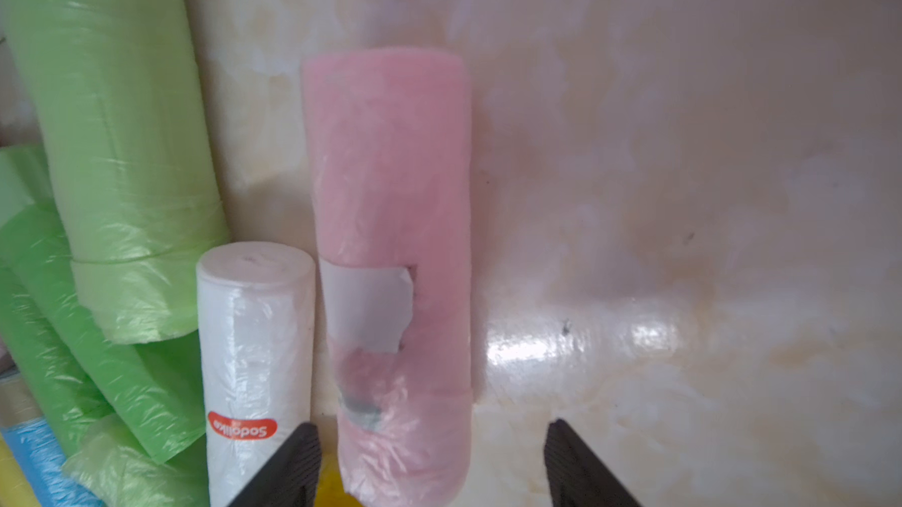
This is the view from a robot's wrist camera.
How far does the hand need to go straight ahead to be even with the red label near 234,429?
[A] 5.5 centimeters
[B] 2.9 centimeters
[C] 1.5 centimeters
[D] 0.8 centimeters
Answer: [B] 2.9 centimeters
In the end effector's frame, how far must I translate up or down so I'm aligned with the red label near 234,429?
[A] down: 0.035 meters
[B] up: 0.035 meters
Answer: [A] down: 0.035 meters
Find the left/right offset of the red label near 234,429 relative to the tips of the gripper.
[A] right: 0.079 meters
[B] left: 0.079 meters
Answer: [B] left: 0.079 meters
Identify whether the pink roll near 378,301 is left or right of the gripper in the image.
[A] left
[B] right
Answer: [A] left
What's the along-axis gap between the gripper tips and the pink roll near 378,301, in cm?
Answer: 1.2 centimeters.
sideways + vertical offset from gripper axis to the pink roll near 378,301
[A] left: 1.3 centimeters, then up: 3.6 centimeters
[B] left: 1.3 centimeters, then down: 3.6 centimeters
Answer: [A] left: 1.3 centimeters, then up: 3.6 centimeters
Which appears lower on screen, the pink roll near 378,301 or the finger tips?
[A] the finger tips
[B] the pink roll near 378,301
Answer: [A] the finger tips
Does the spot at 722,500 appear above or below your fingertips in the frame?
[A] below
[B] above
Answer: [A] below
